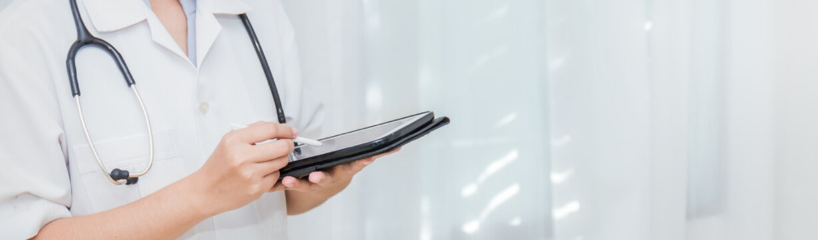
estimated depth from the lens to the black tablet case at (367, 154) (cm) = 72
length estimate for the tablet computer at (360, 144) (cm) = 22
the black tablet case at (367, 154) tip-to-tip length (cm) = 23
